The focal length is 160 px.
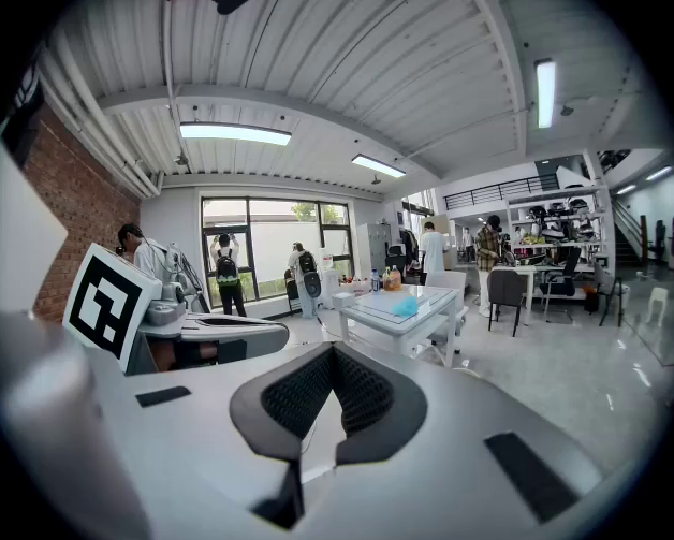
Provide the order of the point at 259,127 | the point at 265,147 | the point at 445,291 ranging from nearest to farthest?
1. the point at 445,291
2. the point at 259,127
3. the point at 265,147

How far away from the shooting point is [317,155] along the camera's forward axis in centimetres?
247.9

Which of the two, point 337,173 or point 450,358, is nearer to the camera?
point 450,358

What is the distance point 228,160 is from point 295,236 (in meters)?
2.110

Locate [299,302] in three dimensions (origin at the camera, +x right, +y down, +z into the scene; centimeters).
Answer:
(-78.9, 68.9, 339.1)

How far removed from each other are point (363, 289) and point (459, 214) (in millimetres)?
4337

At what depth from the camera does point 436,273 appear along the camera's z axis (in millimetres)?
1664

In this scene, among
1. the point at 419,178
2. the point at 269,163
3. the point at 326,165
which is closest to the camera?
the point at 269,163

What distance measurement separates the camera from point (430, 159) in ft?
8.801

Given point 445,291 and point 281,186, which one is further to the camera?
point 281,186

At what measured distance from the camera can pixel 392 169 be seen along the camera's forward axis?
2.492 meters

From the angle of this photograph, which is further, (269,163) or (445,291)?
(269,163)

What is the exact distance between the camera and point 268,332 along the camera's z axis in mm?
138

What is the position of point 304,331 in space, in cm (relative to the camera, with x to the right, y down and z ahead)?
(-53.3, 100.1, 254.4)

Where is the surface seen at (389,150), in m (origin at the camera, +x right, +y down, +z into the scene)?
(0.834, -1.895, 2.181)

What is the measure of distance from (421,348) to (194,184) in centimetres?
422.9

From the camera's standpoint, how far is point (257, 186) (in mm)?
2920

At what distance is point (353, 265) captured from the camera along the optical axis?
4655 millimetres

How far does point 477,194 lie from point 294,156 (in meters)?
5.512

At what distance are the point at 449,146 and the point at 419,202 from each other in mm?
2935

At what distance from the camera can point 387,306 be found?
1.009m

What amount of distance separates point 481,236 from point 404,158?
178.6 cm

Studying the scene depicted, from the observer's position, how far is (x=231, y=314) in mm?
2445
